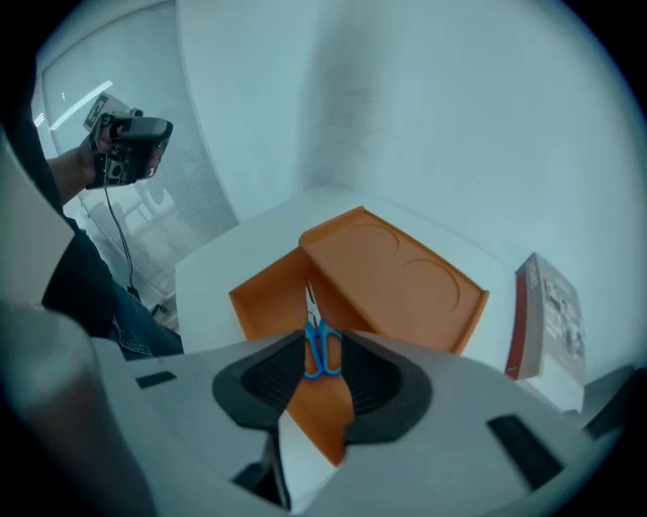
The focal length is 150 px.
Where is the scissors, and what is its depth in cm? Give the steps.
Pixel: (317, 327)
Opposite edges: (304, 331), (338, 331)
Apparent size = 338 - 304 = 34 px
Real size ~ 4.6 cm
Depth = focal length * real size / apparent size = 150 * 4.6 / 34 = 20.3 cm
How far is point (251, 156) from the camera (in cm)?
72.6
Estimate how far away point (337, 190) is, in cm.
50.2
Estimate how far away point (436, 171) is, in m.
0.278
